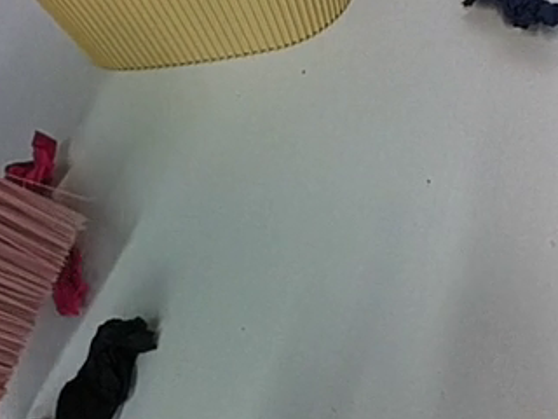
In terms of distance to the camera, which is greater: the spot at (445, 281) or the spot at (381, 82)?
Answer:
The spot at (381, 82) is further away.
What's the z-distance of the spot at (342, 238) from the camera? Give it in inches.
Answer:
About 11.1 inches.
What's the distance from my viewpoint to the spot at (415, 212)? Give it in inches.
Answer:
About 11.0 inches.
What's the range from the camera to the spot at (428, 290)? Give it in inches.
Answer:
Its depth is about 10.2 inches.
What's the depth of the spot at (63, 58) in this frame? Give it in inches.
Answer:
That's 15.9 inches.
